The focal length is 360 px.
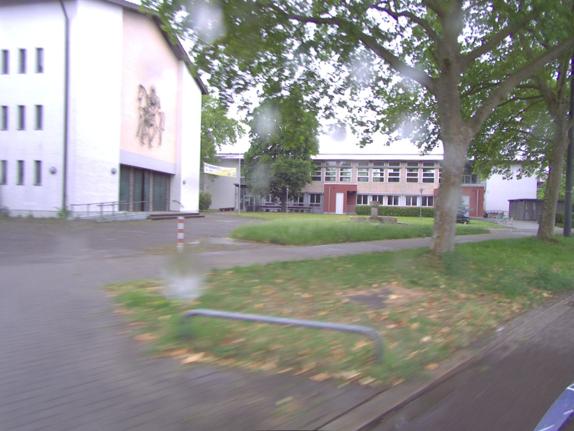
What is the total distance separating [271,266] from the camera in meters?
7.23

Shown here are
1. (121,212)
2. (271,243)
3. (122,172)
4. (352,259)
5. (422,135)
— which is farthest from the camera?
(122,172)

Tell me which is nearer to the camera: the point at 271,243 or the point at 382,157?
the point at 271,243

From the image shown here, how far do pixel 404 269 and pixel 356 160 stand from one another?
1882 inches

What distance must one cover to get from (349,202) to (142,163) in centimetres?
2891

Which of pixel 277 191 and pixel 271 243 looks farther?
pixel 277 191

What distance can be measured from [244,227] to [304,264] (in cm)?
639

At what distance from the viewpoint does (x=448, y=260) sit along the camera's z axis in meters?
7.50

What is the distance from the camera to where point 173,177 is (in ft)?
102

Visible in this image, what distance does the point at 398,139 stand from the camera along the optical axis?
2017cm

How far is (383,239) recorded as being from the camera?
48.5 ft

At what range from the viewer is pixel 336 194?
4687 cm

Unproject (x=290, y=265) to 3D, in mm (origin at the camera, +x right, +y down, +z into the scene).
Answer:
(78, 1018, 7501)

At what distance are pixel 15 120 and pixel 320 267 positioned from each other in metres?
21.1

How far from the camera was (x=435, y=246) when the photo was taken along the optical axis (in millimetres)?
8796

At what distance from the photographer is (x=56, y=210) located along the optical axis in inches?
776

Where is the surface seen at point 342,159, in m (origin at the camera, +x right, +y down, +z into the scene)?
(8.54, -8.28, 54.27)

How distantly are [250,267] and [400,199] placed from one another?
49056mm

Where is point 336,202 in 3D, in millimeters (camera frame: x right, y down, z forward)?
(6542, -1600, 46883)

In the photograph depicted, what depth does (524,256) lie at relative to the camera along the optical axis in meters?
10.4

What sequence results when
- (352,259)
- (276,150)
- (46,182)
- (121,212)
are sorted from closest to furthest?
(352,259) < (46,182) < (121,212) < (276,150)

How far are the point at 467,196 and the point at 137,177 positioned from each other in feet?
123

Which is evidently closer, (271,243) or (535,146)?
(271,243)
